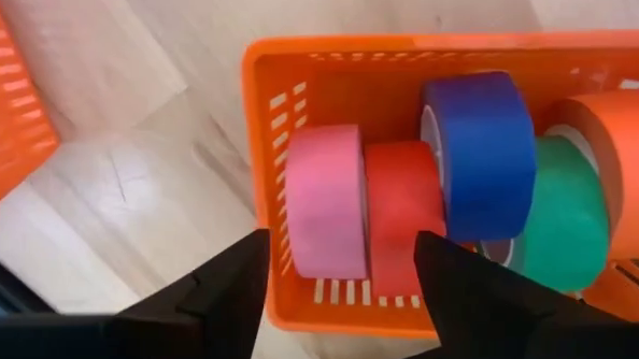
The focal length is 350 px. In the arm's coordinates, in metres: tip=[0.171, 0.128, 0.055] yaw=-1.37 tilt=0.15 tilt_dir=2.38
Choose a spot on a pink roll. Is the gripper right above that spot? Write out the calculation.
Pink roll: pixel (323, 199)
Where the gripper would land: (347, 248)
Error right in the image ≈ -0.008 m
Error up in the image ≈ 0.016 m
Image right, in the arm's axes = (cos(yaw), sin(yaw)) = (cos(-1.37), sin(-1.37)) = (0.199, -0.980)
Image up, in the arm's axes = (-sin(yaw), cos(yaw)) = (0.980, 0.199)
Move = error right × image right + error up × image up = -0.008 × (0.199, -0.980) + 0.016 × (0.980, 0.199) = (0.014, 0.011) m
New position = tip + move = (0.171, 0.128) + (0.014, 0.011) = (0.185, 0.139) m
Length of the move = √(0.014² + 0.011²) = 0.018 m
Lined up (within 0.02 m)? 0.018 < 0.02, so yes
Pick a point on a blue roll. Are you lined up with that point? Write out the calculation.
Blue roll: pixel (479, 151)
Where the gripper would land: (347, 248)
Error right in the image ≈ 0.036 m
Error up in the image ≈ 0.031 m
Image right, in the arm's axes = (cos(yaw), sin(yaw)) = (cos(-1.37), sin(-1.37)) = (0.199, -0.980)
Image up, in the arm's axes = (-sin(yaw), cos(yaw)) = (0.980, 0.199)
Move = error right × image right + error up × image up = 0.036 × (0.199, -0.980) + 0.031 × (0.980, 0.199) = (0.038, -0.029) m
New position = tip + move = (0.171, 0.128) + (0.038, -0.029) = (0.209, 0.099) m
Length of the move = √(0.038² + (-0.029)²) = 0.048 m
Lined up (within 0.02 m)? 0.048 ≥ 0.02, so no
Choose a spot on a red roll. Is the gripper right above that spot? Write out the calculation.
Red roll: pixel (400, 214)
Where the gripper would land: (347, 248)
Error right in the image ≈ 0.016 m
Error up in the image ≈ 0.009 m
Image right, in the arm's axes = (cos(yaw), sin(yaw)) = (cos(-1.37), sin(-1.37)) = (0.199, -0.980)
Image up, in the arm's axes = (-sin(yaw), cos(yaw)) = (0.980, 0.199)
Move = error right × image right + error up × image up = 0.016 × (0.199, -0.980) + 0.009 × (0.980, 0.199) = (0.012, -0.014) m
New position = tip + move = (0.171, 0.128) + (0.012, -0.014) = (0.183, 0.114) m
Length of the move = √(0.012² + (-0.014)²) = 0.018 m
Lined up (within 0.02 m)? 0.018 < 0.02, so yes
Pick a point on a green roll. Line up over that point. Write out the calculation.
Green roll: pixel (568, 214)
Where the gripper would land: (347, 248)
Error right in the image ≈ 0.065 m
Error up in the image ≈ 0.012 m
Image right, in the arm's axes = (cos(yaw), sin(yaw)) = (cos(-1.37), sin(-1.37)) = (0.199, -0.980)
Image up, in the arm's axes = (-sin(yaw), cos(yaw)) = (0.980, 0.199)
Move = error right × image right + error up × image up = 0.065 × (0.199, -0.980) + 0.012 × (0.980, 0.199) = (0.025, -0.061) m
New position = tip + move = (0.171, 0.128) + (0.025, -0.061) = (0.196, 0.067) m
Length of the move = √(0.025² + (-0.061)²) = 0.066 m
Lined up before the move (within 0.02 m)? 0.066 ≥ 0.02, so no
